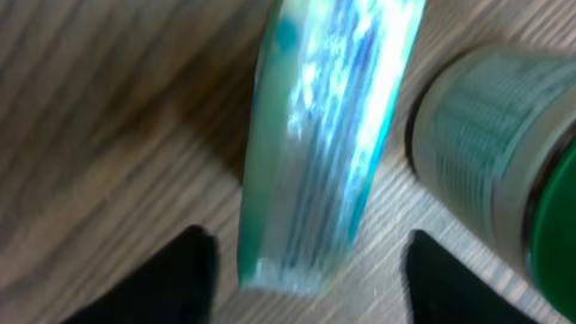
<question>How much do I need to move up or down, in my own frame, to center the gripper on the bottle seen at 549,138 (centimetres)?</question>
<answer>up by 2.9</answer>
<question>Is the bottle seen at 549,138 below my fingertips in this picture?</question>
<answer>no</answer>
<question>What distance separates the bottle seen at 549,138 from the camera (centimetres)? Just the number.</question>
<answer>8.6</answer>
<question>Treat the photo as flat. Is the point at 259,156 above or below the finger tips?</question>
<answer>above</answer>
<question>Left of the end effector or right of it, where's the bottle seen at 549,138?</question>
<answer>right</answer>
